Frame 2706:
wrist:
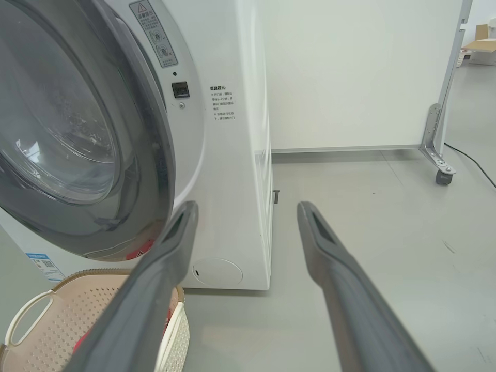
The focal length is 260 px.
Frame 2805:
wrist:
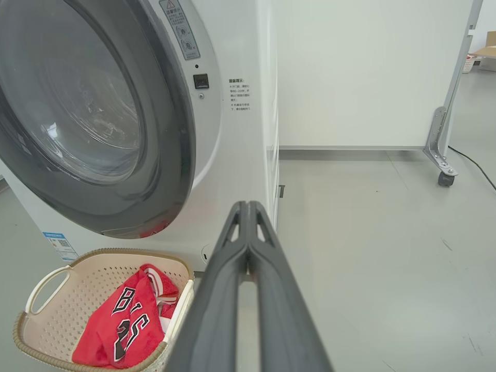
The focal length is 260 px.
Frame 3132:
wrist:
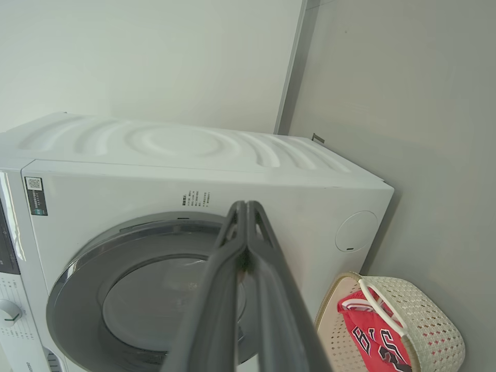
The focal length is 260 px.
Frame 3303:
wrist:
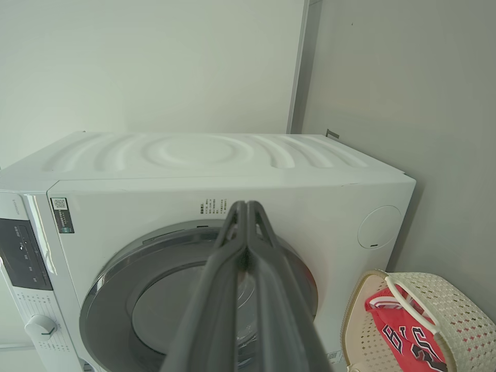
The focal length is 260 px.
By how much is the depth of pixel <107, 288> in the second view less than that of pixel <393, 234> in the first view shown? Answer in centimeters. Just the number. 14.1
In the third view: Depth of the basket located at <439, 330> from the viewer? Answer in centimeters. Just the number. 38.2
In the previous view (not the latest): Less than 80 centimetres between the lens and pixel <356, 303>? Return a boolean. True
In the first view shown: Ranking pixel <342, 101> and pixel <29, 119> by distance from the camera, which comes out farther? pixel <342, 101>
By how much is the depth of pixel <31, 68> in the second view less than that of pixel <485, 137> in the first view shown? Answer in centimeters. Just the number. 68.5
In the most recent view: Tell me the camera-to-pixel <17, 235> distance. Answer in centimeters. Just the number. 37.2
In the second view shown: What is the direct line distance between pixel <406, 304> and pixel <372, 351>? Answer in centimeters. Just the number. 14.0
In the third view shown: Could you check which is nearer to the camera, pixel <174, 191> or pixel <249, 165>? pixel <174, 191>
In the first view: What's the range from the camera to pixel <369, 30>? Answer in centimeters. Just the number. 75.7
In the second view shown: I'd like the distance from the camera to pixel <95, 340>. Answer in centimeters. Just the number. 40.6
